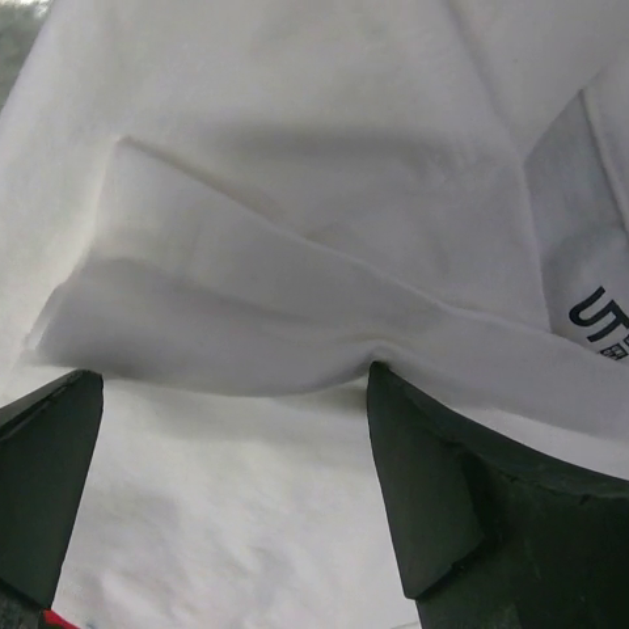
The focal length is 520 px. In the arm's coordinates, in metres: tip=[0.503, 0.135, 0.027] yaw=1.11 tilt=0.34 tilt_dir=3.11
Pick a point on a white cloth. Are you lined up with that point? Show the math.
White cloth: pixel (275, 193)
Going straight down, the gripper lands at: (232, 374)
Error right in the picture ~ 0.011 m
Error up in the picture ~ 0.055 m
Picture right, in the arm's axes = (cos(yaw), sin(yaw)) = (cos(1.11), sin(1.11)) = (0.445, 0.896)
Picture up, in the arm's axes = (-sin(yaw), cos(yaw)) = (-0.896, 0.445)
Move = error right * picture right + error up * picture up = 0.011 * (0.445, 0.896) + 0.055 * (-0.896, 0.445) = (-0.044, 0.034) m
Target = tip + move = (0.503, 0.135) + (-0.044, 0.034) = (0.459, 0.169) m
Length of the move = sqrt((-0.044)**2 + 0.034**2) = 0.056 m
Lined up (within 0.02 m)? 0.056 >= 0.02, so no
